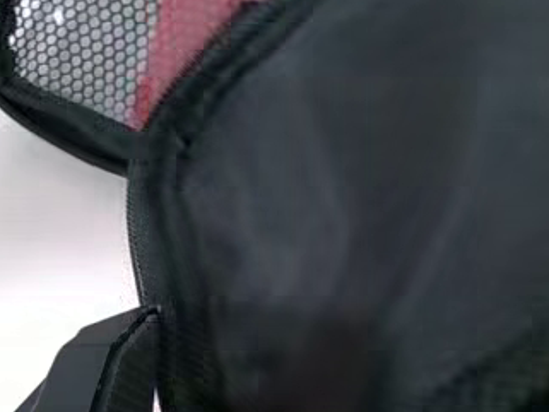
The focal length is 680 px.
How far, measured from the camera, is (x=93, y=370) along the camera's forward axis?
75 mm

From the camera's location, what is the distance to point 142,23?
198 mm

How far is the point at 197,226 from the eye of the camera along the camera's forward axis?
0.128 metres

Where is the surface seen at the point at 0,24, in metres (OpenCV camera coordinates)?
(-0.085, -0.056, 0.210)

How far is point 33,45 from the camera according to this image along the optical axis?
209 millimetres

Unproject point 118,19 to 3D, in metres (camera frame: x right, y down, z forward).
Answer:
(-0.046, -0.054, 0.201)

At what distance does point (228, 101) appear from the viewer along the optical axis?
0.144m

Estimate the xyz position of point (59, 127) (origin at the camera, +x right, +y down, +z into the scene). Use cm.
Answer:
(-6.8, -2.4, 21.1)

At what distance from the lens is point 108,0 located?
0.201 metres

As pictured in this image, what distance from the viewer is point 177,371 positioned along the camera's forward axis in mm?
104

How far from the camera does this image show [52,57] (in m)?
0.209

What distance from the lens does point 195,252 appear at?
12.3cm
